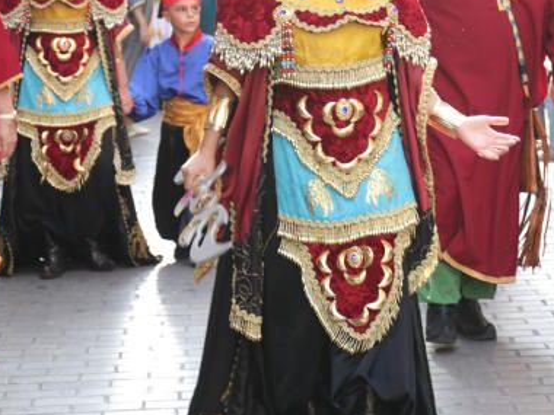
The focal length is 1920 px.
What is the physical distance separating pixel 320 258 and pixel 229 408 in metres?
0.60

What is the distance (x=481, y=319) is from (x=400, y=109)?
230cm

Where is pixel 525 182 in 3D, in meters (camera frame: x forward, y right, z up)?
(8.19, 1.06, 0.10)

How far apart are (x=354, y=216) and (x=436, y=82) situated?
217 centimetres

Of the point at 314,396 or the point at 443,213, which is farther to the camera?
the point at 443,213

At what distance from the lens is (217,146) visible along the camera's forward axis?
602 centimetres

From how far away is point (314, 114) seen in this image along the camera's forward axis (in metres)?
5.93

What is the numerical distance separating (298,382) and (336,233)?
1.61 feet

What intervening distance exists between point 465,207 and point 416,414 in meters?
2.01

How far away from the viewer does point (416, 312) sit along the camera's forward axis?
6.11 metres

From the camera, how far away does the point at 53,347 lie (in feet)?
26.8

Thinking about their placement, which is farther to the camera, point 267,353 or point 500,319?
point 500,319

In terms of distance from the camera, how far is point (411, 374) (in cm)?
604

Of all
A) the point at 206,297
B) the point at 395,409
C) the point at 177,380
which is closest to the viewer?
the point at 395,409

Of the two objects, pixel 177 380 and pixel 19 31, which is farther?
pixel 19 31

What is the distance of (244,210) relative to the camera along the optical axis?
5955 millimetres

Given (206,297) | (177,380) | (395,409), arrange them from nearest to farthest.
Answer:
(395,409) → (177,380) → (206,297)

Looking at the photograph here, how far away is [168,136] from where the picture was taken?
10.6 metres

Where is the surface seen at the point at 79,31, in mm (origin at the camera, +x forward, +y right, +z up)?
(9729, -991, 887)

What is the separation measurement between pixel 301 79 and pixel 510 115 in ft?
7.73

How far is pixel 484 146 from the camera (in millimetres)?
5644

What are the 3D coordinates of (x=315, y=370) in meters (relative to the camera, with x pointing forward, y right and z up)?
(6.05, 0.12, -0.51)

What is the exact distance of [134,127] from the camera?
17663 millimetres
